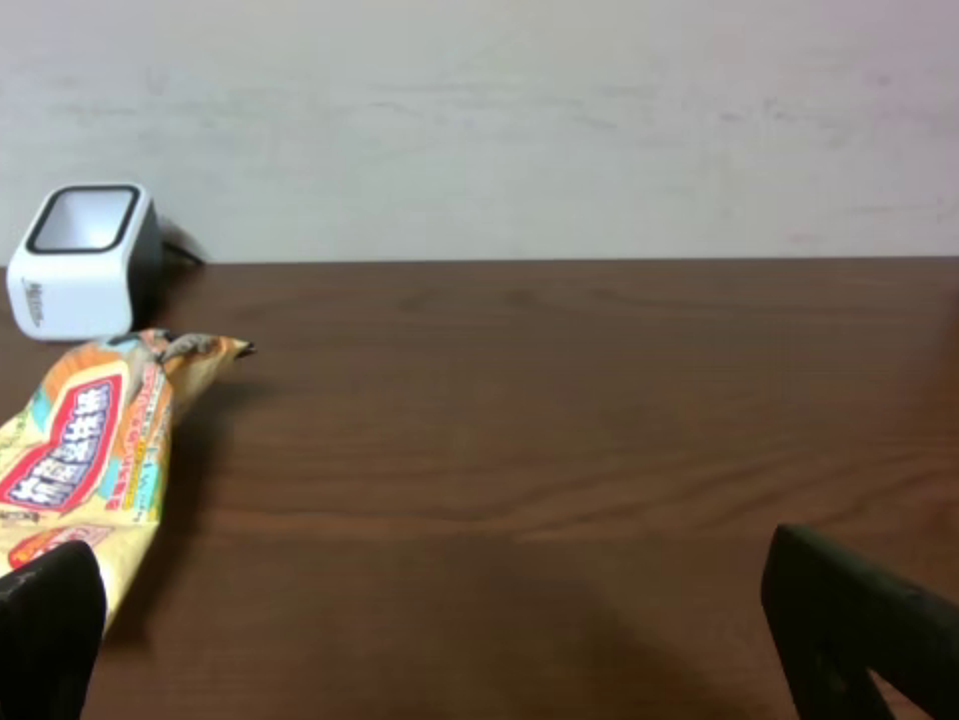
<question>Robot, how far are your fingertips from the snack bag at [62, 481] (millimeters)? No need to be exact. Tell me briefly.</question>
<answer>The snack bag at [62, 481] sits 271mm from the gripper's fingertips.</answer>
